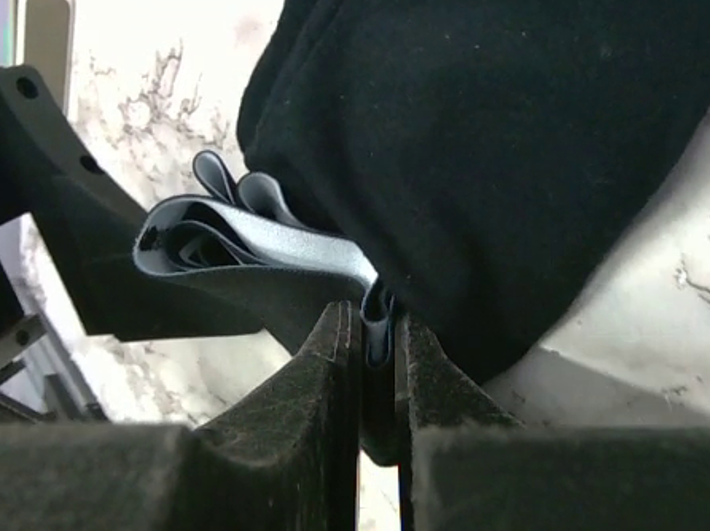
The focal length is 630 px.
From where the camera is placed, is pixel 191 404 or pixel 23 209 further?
pixel 191 404

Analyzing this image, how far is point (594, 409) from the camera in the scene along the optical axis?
0.382 feet

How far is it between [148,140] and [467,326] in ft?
0.751

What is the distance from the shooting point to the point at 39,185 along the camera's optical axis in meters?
0.219

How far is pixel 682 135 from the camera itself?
0.094m

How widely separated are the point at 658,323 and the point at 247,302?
10.0 centimetres

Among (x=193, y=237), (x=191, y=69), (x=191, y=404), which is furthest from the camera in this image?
(x=191, y=404)

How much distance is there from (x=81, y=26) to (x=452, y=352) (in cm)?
36.1

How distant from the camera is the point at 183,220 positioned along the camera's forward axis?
0.160 meters

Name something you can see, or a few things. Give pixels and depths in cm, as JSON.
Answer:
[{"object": "black underwear", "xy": [530, 59], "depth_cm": 10.4}]

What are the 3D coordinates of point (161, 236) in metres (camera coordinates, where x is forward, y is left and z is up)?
(0.162, 0.048, 0.008)

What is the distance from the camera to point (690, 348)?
100 millimetres

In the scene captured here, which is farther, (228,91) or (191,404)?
(191,404)

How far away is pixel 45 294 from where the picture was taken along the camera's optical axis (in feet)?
1.777

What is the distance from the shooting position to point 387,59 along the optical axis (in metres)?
0.121

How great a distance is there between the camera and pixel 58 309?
506 mm

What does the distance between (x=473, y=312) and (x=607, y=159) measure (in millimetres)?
41

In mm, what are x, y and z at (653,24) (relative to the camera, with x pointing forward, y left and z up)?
(90, -46, 37)
